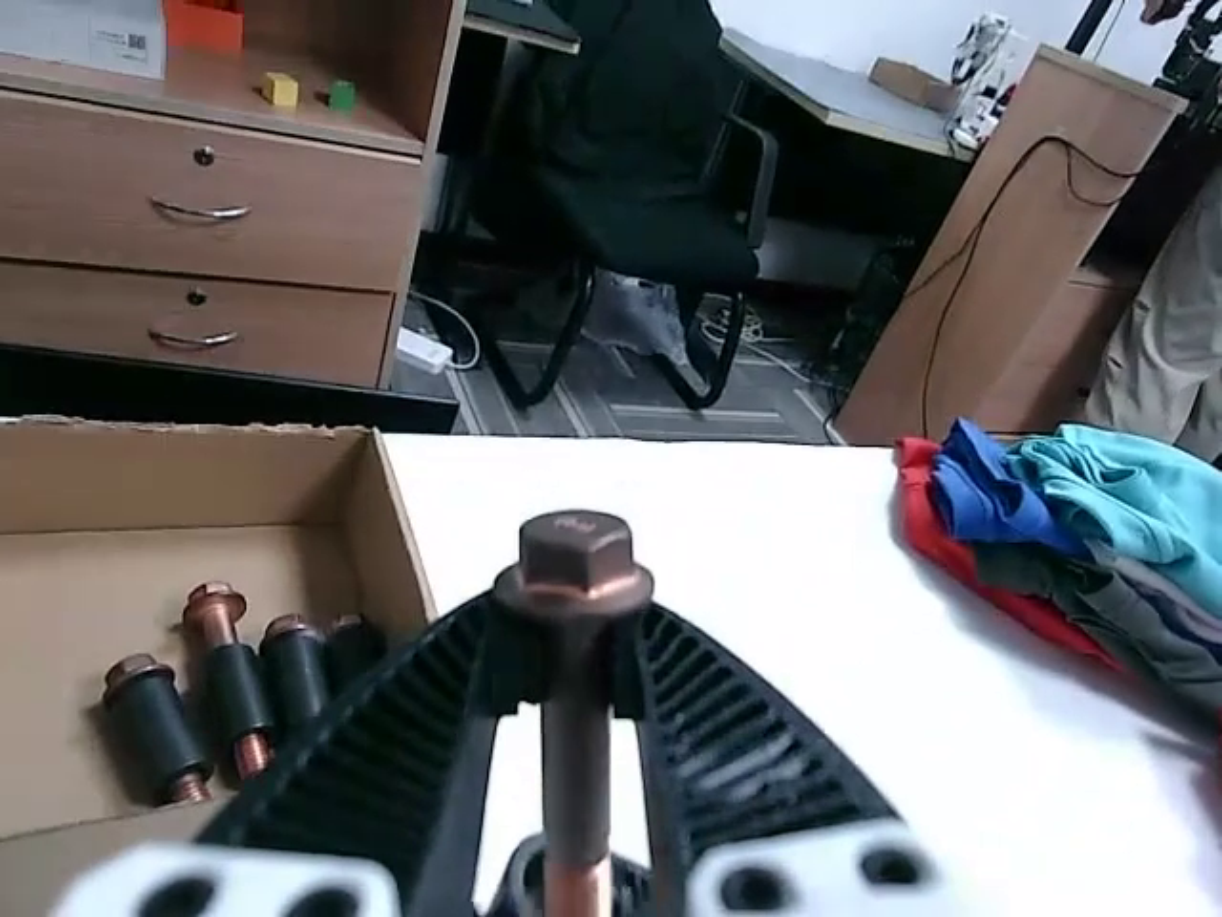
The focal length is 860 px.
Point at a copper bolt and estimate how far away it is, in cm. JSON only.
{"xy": [214, 610], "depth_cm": 29.4}
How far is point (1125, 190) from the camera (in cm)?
154.4
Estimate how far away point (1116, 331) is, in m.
1.741
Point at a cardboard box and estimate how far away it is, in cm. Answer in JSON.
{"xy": [905, 81], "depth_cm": 228.1}
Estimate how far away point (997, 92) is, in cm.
202.6
